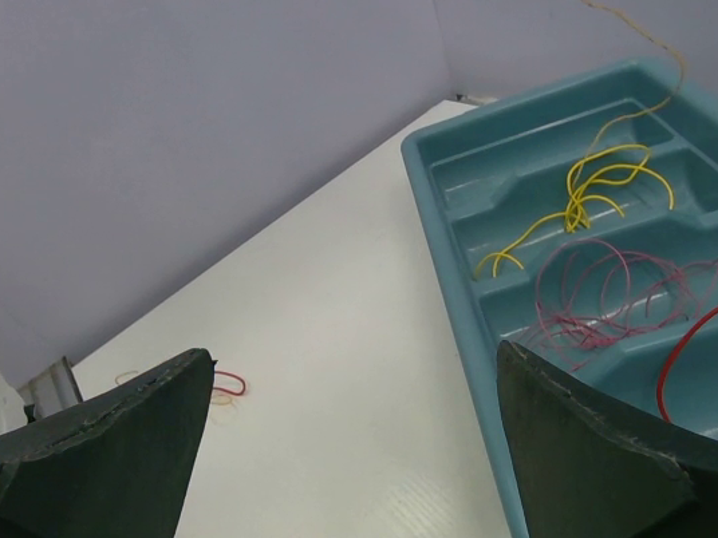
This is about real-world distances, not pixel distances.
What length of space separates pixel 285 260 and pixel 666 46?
520 millimetres

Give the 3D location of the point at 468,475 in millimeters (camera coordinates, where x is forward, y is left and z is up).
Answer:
(401, -84, -160)

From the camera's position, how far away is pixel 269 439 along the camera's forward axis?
0.492m

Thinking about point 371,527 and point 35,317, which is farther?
point 35,317

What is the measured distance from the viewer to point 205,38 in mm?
661

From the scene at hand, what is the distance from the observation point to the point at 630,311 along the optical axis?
447 mm

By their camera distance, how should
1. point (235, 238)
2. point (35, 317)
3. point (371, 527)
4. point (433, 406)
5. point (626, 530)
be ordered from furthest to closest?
point (235, 238)
point (35, 317)
point (433, 406)
point (371, 527)
point (626, 530)

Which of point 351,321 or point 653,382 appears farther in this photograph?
point 351,321

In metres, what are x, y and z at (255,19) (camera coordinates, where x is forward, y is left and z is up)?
(0.688, 0.133, 0.319)

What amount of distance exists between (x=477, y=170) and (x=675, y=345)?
35.4 cm

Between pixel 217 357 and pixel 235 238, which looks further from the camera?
pixel 235 238

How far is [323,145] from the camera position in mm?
817

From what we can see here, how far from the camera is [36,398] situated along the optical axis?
2.161 feet

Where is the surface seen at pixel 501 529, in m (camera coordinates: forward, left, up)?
(0.363, -0.101, -0.185)

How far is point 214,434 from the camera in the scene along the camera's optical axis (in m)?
0.519

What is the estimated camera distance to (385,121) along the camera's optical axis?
86.9 cm

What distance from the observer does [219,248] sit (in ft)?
2.552

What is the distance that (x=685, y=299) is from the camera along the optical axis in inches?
17.19

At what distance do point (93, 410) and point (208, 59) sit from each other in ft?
2.159

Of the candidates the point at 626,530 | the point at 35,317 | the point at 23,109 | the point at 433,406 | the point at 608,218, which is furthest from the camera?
the point at 35,317

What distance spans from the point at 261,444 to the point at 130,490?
41.5cm

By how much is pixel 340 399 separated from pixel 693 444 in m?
0.440

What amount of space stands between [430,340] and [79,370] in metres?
0.460
